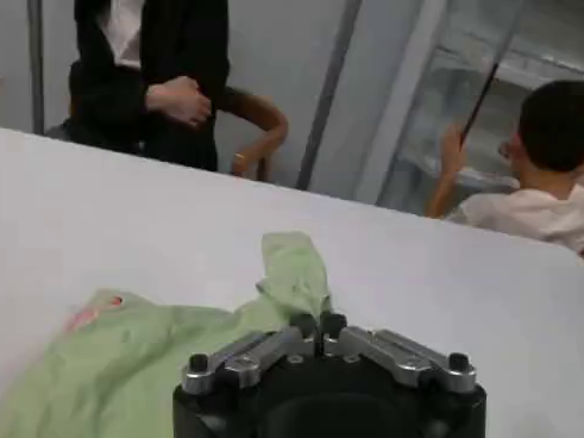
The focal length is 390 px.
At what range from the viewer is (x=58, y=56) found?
1.688 meters

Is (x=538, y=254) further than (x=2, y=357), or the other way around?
(x=538, y=254)

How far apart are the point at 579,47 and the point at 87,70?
1.826 metres

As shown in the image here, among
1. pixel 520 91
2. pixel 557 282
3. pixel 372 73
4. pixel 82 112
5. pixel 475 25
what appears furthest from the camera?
pixel 372 73

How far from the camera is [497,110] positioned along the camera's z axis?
164.4cm

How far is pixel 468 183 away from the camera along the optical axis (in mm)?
1392

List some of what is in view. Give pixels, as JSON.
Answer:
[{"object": "shirt", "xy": [294, 268]}]

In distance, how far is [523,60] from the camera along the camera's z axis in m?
1.601

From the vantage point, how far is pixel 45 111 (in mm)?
1787

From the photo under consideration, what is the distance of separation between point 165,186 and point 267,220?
6.17 inches

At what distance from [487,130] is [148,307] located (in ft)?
5.618

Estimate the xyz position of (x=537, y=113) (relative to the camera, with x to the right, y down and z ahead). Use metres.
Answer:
(0.584, -0.251, 0.932)

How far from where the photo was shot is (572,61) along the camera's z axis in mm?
1617

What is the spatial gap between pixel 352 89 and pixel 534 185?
108.2 centimetres

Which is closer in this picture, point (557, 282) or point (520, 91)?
point (557, 282)

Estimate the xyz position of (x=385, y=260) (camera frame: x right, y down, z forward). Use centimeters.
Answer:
(13.3, 5.8, 55.7)

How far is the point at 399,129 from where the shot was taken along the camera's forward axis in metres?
1.710

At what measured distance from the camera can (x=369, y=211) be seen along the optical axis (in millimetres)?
698
